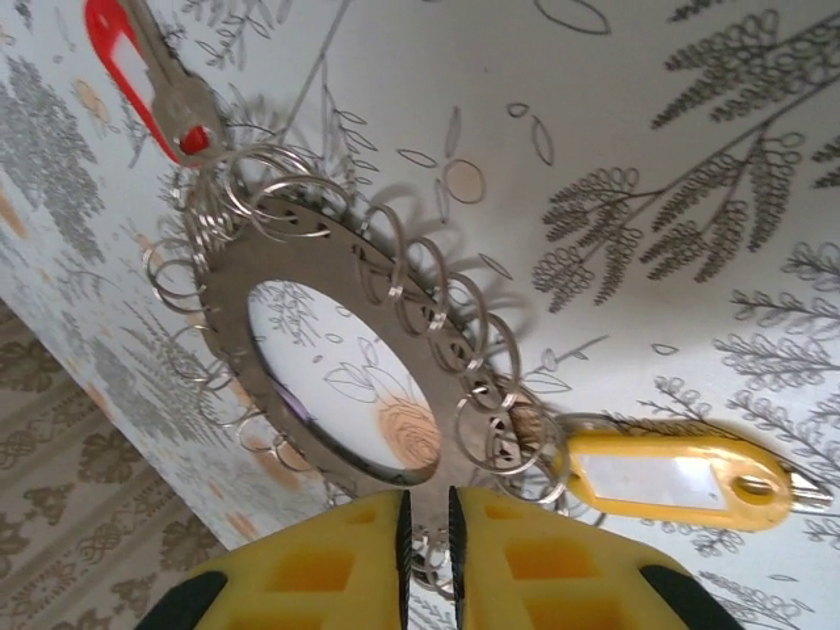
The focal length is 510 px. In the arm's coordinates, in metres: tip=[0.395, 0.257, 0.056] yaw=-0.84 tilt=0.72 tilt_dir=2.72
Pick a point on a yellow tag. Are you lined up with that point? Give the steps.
Yellow tag: pixel (676, 479)
Going straight down, the gripper lands at: (538, 377)
Gap right in the picture ≈ 0.034 m
Gap up in the picture ≈ -0.007 m
Picture right, in the arm's axes = (cos(yaw), sin(yaw)) = (cos(-0.84), sin(-0.84)) = (0.667, -0.745)
Picture up, in the arm's axes = (-sin(yaw), cos(yaw)) = (0.745, 0.667)
Move = gap right × picture right + gap up × picture up = 0.034 × (0.667, -0.745) + (-0.007) × (0.745, 0.667) = (0.017, -0.030) m
Goal = tip + move = (0.395, 0.257) + (0.017, -0.030) = (0.412, 0.227) m
Distance to move = √(0.017² + (-0.030)²) = 0.034 m
Lined up (within 0.02 m)? 0.034 ≥ 0.02, so no
